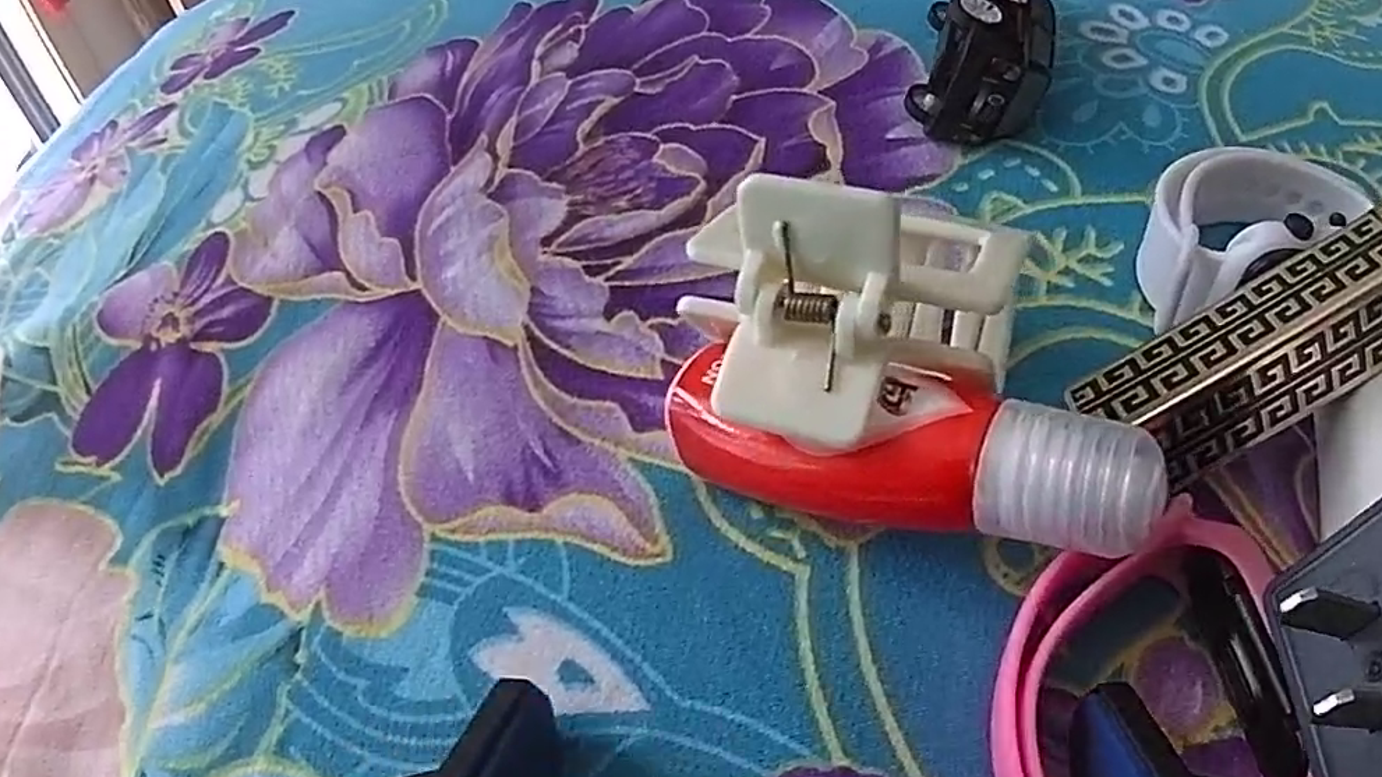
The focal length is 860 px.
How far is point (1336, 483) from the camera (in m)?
0.127
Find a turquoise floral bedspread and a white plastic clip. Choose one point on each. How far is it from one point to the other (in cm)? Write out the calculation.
Turquoise floral bedspread: pixel (274, 438), depth ≈ 15.7 cm
White plastic clip: pixel (847, 281), depth ≈ 11.5 cm
Difference across the image ≈ 12.0 cm
Depth difference = 15.7 - 11.5 = 4.2 cm
Total distance = √(difference across the image² + depth difference²) = √(12.0² + 4.2²) = 12.7 cm
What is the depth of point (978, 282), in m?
0.125
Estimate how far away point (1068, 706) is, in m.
0.119
